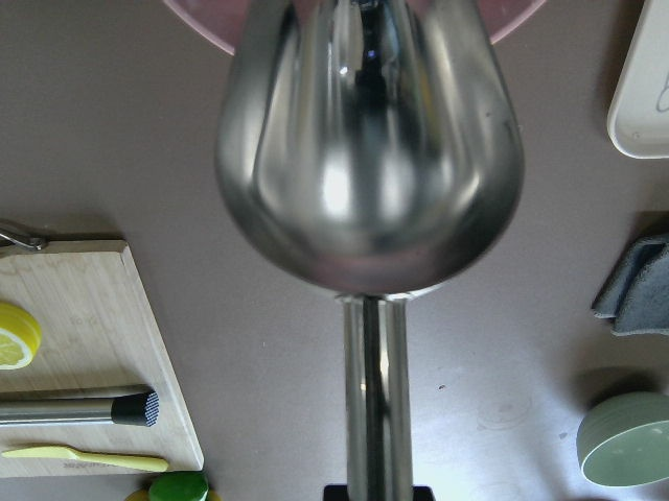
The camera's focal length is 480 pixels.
The spot at pixel (x=597, y=189) is how far from the camera? Give it in millimeters. No need to be exact. -> Approx. 361mm
The spot at pixel (x=654, y=404) is how far from the camera? Give it in millimeters. No need to be exact. -> Approx. 478mm
The spot at pixel (x=208, y=227) is how far from the camera? Give it in millimeters. No need to be exact. -> Approx. 370mm
